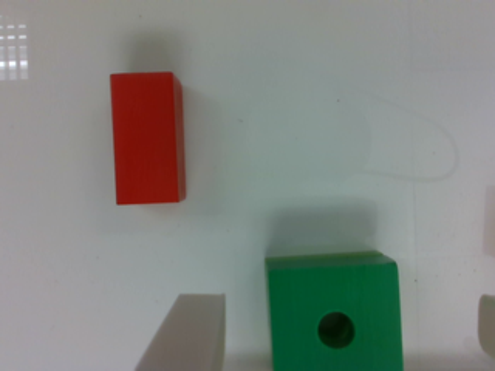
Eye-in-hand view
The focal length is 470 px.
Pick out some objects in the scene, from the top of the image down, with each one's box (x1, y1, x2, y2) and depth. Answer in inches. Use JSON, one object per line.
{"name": "red rectangular block", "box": [110, 73, 186, 204], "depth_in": 8.5}
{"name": "green block with hole", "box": [266, 252, 404, 371], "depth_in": 8.6}

